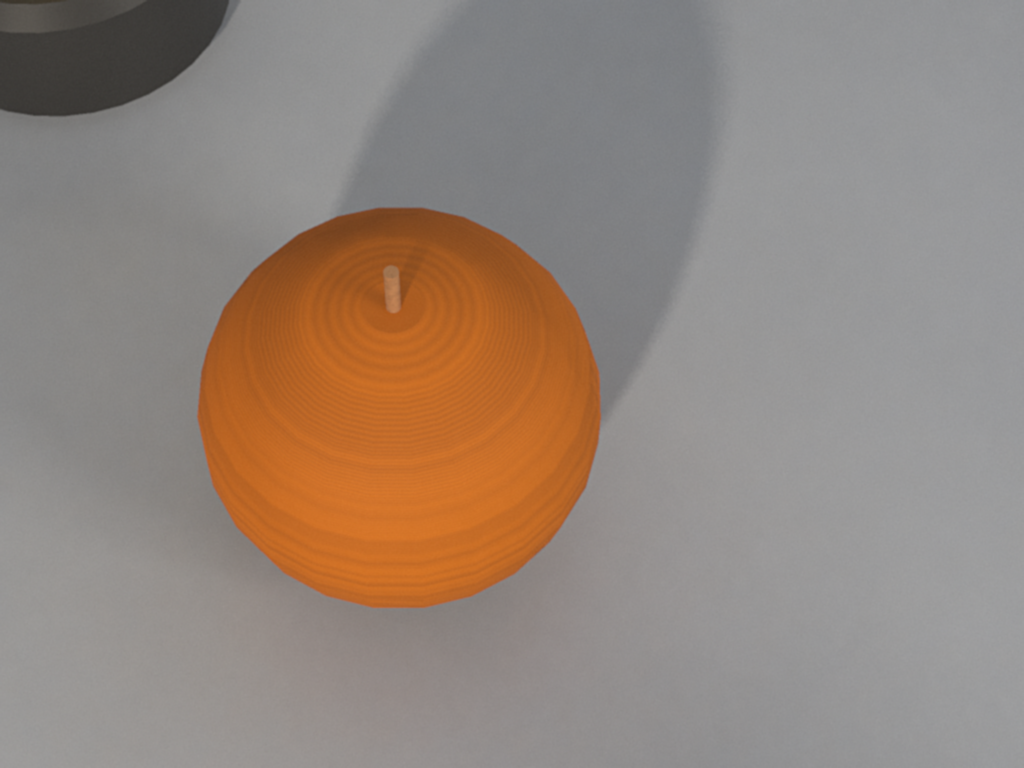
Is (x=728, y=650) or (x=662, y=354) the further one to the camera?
(x=662, y=354)

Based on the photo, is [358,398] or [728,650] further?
[728,650]

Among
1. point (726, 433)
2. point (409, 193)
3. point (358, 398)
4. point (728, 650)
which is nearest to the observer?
point (358, 398)

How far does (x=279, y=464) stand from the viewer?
0.330 m

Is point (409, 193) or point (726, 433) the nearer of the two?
point (726, 433)

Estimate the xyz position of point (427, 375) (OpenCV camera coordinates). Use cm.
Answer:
(-1.4, -0.1, 32.6)

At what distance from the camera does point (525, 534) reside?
0.340 meters

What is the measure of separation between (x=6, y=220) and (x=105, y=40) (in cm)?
4.3

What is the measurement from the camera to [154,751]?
36.0cm

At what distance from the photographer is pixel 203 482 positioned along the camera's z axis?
388 mm

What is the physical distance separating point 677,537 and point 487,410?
71mm

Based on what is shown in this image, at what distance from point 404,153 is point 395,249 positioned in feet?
0.312

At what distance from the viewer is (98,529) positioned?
383mm

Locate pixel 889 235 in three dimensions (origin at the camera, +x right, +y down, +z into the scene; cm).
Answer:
(7.9, -3.1, 42.0)

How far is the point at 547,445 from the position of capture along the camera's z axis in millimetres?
335

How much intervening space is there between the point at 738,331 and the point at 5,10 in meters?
0.162

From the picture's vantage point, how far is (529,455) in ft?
1.092

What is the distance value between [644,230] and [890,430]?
0.220ft

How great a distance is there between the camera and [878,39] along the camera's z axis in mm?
447

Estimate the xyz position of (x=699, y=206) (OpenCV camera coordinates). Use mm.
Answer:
(40, -38, 423)

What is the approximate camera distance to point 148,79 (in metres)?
0.428

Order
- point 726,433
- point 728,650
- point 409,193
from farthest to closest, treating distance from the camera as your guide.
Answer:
point 409,193 → point 726,433 → point 728,650

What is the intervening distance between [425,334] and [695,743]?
93 mm
